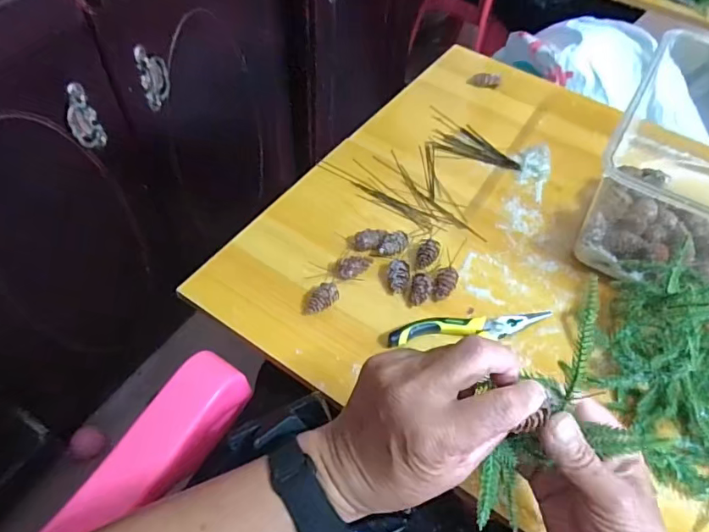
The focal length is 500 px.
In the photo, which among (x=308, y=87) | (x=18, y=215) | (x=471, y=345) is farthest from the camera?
(x=308, y=87)

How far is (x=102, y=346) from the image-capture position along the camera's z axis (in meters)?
0.825

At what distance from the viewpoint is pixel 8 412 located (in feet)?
2.304

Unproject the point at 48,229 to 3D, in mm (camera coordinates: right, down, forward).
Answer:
(-409, -48, 673)

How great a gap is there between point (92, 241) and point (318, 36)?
19.31 inches

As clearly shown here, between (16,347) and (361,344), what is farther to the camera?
(16,347)

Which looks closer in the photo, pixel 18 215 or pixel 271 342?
pixel 271 342

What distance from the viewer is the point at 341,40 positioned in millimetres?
912

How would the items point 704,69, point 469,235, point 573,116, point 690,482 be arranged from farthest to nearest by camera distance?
point 704,69, point 573,116, point 469,235, point 690,482

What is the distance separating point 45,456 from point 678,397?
0.857m

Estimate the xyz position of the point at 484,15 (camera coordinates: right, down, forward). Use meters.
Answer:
(0.304, -0.583, 1.173)

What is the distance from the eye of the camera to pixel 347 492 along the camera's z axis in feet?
0.962

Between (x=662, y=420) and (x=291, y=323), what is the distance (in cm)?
33.5

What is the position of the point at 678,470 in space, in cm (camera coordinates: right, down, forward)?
(26.3, 16.6, 41.0)

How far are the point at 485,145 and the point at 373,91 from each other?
53.8 cm

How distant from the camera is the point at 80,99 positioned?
57.4 centimetres

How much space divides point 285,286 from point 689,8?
2.944ft

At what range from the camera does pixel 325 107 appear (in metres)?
0.977

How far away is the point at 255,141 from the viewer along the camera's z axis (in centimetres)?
91.0

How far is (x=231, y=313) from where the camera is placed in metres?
0.476

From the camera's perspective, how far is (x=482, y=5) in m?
1.166

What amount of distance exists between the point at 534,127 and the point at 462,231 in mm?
220

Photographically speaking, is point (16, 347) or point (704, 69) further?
point (704, 69)
